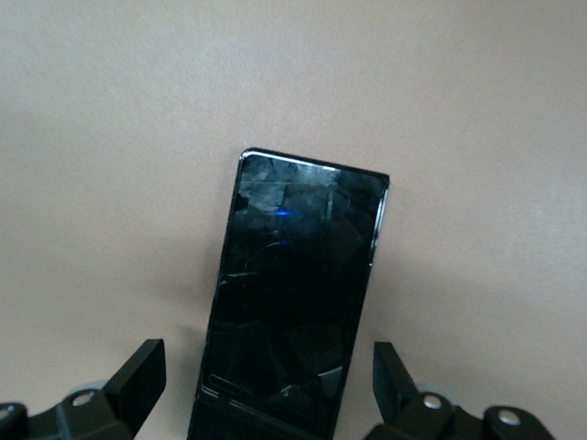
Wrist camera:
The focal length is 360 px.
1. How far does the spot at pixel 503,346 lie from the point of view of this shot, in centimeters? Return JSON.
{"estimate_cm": 18.4}
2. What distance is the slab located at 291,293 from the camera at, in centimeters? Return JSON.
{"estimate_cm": 17.2}
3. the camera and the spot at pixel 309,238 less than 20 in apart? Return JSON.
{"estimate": true}
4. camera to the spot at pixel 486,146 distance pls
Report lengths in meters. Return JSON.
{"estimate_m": 0.175}
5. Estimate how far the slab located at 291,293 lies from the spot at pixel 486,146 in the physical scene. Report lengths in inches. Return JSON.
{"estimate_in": 4.8}
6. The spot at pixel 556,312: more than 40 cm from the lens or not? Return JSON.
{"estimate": false}
